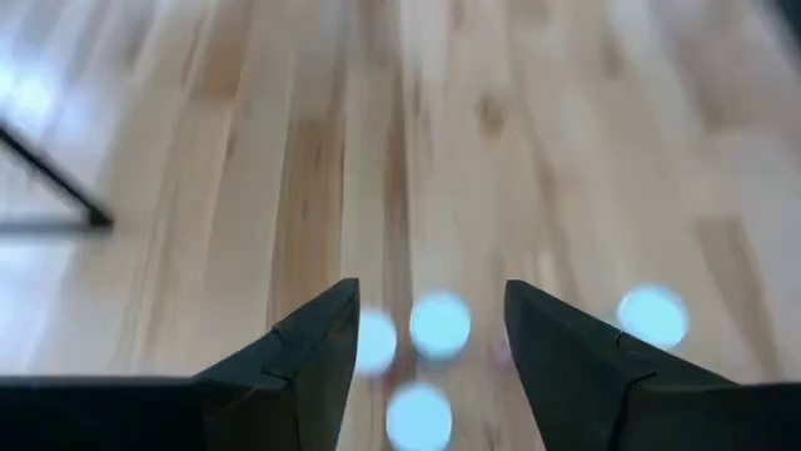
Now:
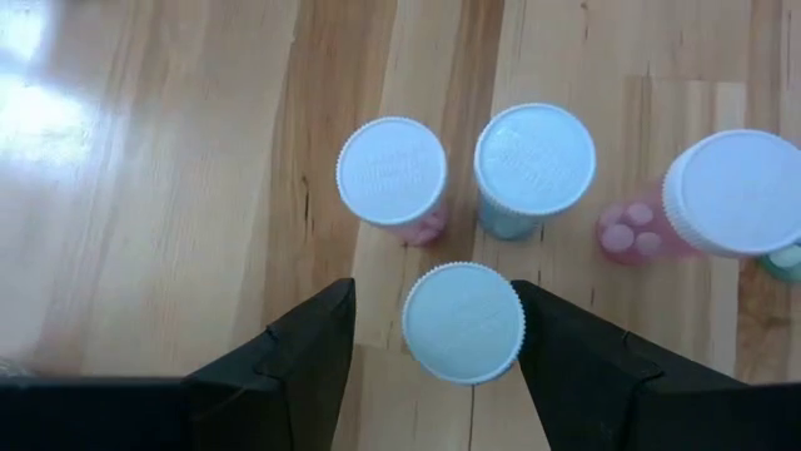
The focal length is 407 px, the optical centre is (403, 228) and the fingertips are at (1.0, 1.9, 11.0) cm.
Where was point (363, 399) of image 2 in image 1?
out of view
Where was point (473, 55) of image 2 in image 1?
[395, 245]
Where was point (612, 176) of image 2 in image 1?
[489, 322]
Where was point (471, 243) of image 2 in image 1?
[413, 371]
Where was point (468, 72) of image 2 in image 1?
[394, 257]
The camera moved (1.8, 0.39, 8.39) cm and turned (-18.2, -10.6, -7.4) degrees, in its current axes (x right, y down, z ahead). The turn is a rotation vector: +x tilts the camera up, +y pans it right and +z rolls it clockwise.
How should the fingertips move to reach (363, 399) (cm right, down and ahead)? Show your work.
Match in image 1: out of view, so can't triangulate
Depth ≈ 14.5 cm
Right of the camera = (x - centre x) * depth / focal length = (363 - 403) * 14.5 / 407 = -1.4 cm
Down from the camera = (y - centre y) * depth / focal length = (399 - 228) * 14.5 / 407 = 6.1 cm
Offset = (right, down, depth) - fingertips = (-1.4, 6.1, 14.5) - (1.0, 1.9, 11.0) = (-2.4, 4.2, 3.5) cm
If I closed now, would that point be between the fingertips? no
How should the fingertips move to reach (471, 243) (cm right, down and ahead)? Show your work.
Match in image 1: (413, 371)
Lens distortion: small
Without the rotation = (413, 371) rotated by (18.2, 10.6, 7.4) degrees = (477, 242)
Disparity in x = 477 - 471 = 6 px, too small to triangulate
Depth ≈ 14.9 cm
Right of the camera = (x - centre x) * depth / focal length = (471 - 403) * 14.9 / 407 = 2.5 cm
Down from the camera = (y - centre y) * depth / focal length = (243 - 228) * 14.9 / 407 = 0.5 cm
Offset = (right, down, depth) - fingertips = (2.5, 0.5, 14.9) - (1.0, 1.9, 11.0) = (1.5, -1.4, 3.9) cm
If I closed now, would that point be between the fingertips? no
